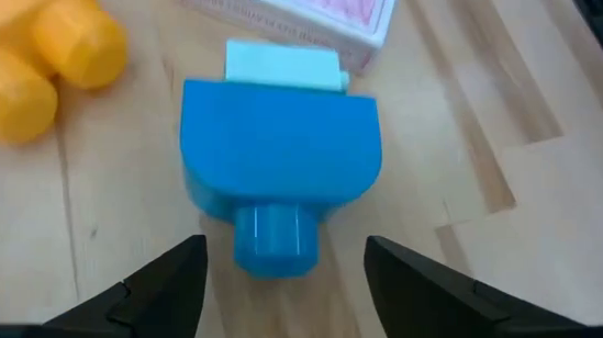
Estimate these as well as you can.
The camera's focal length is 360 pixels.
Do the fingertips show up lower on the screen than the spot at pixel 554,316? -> No.
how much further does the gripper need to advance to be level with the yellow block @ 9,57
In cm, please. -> 2 cm.
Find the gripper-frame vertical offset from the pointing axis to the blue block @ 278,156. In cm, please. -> Up by 3 cm.
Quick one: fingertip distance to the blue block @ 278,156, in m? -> Approximately 0.03 m.
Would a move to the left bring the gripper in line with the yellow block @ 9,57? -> Yes.
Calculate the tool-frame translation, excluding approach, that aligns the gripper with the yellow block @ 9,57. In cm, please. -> Left by 9 cm; up by 6 cm.
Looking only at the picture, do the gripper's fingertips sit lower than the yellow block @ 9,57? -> Yes.
